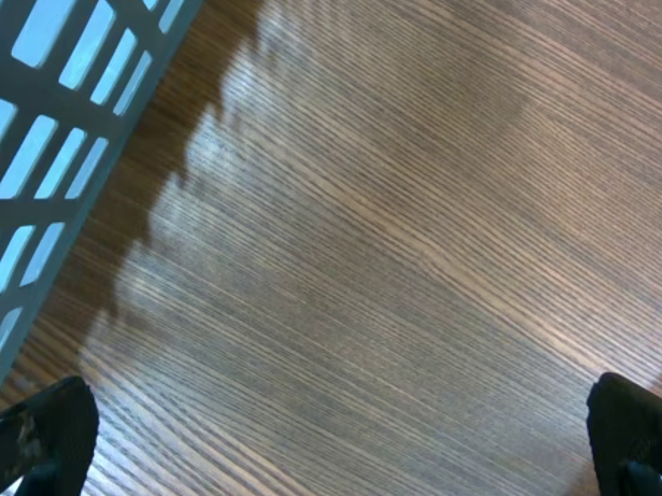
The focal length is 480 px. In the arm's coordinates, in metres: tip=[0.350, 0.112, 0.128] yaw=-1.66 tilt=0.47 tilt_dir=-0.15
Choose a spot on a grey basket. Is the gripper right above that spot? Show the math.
Grey basket: pixel (22, 53)
Spot straight below the gripper: (333, 306)
Error right in the picture ≈ -0.089 m
Error up in the picture ≈ 0.082 m
Picture right, in the arm's axes = (cos(yaw), sin(yaw)) = (cos(-1.66), sin(-1.66)) = (-0.089, -0.996)
Picture up, in the arm's axes = (-sin(yaw), cos(yaw)) = (0.996, -0.089)
Move = error right * picture right + error up * picture up = -0.089 * (-0.089, -0.996) + 0.082 * (0.996, -0.089) = (0.090, 0.081) m
Target = tip + move = (0.350, 0.112) + (0.090, 0.081) = (0.440, 0.193) m
Distance to move = sqrt(0.090^2 + 0.081^2) = 0.121 m
Lined up (within 0.02 m)? 0.121 >= 0.02, so no
